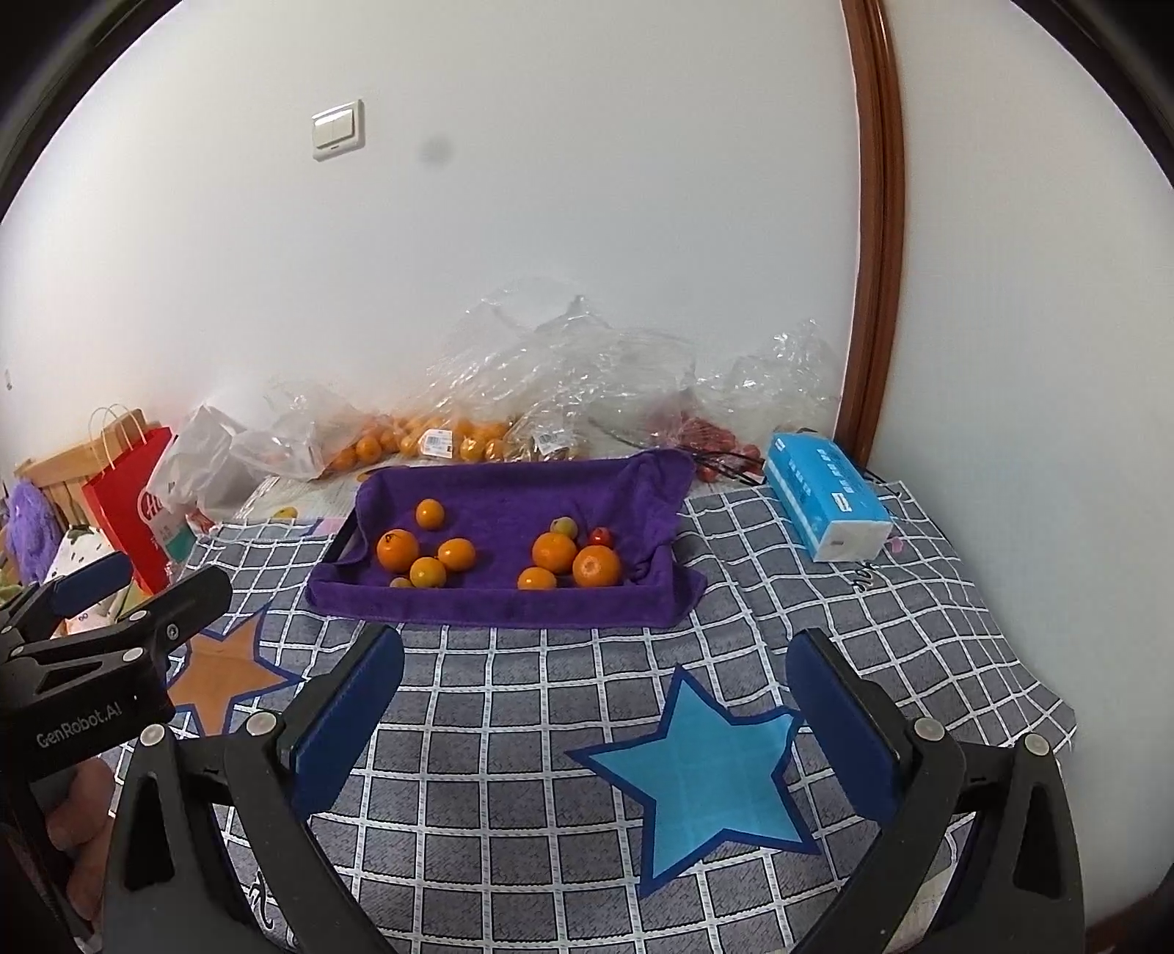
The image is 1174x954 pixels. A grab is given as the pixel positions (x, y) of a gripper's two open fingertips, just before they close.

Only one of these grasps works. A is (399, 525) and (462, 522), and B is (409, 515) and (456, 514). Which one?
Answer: B

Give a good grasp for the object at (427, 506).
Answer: [[405, 517], [460, 513]]

